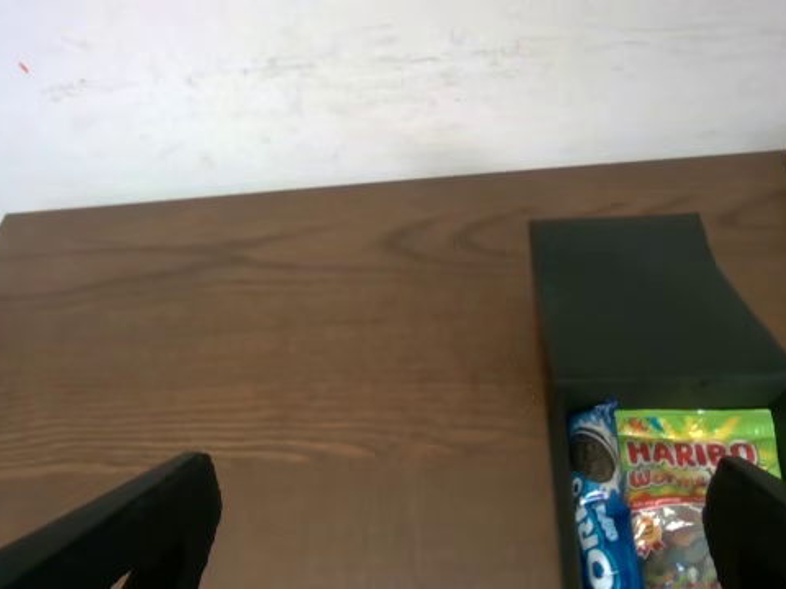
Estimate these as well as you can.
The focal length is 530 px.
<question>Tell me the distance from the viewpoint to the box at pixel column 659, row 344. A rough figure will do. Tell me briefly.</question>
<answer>Maybe 47 cm.</answer>
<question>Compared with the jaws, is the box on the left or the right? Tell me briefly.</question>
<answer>Hmm, right.</answer>
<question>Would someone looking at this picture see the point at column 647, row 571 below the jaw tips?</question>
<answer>Yes.</answer>
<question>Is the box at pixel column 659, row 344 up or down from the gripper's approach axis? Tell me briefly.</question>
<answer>You'd move down.</answer>
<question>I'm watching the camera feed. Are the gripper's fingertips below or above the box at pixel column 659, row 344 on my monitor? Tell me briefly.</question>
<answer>The gripper's fingertips appear below the box at pixel column 659, row 344 in the camera image.</answer>
